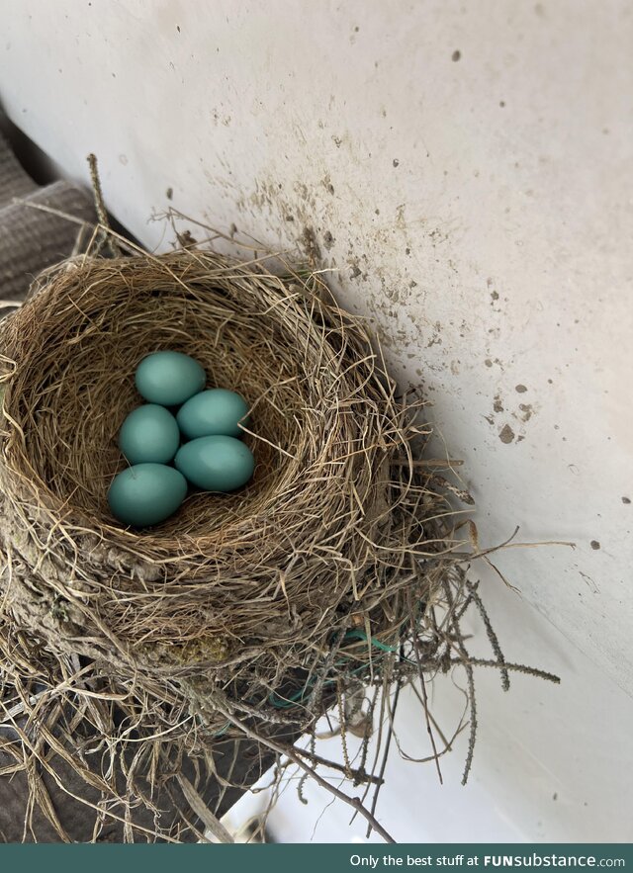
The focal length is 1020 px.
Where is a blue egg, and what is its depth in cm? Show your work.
Position in the image: (146, 494)
Endpoints: (110, 506), (186, 481)
Apparent size = sqrt((186 - 110)^2 + (506 - 481)^2) = 80 px
Actual size: about 2.7 cm
Distance from the camera = focal length * actual size / apparent size = 1020 * 2.7 / 80 = 34.4 cm
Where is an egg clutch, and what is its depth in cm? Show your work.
Position in the image: (177, 440)
Endpoints: (145, 525), (203, 369)
Apparent size = sqrt((203 - 145)^2 + (525 - 369)^2) = 166 px
Actual size: about 5.9 cm
Distance from the camera = focal length * actual size / apparent size = 1020 * 5.9 / 166 = 36.3 cm
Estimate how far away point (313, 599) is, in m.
0.314
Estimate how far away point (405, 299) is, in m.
0.322
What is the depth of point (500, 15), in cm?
25.0
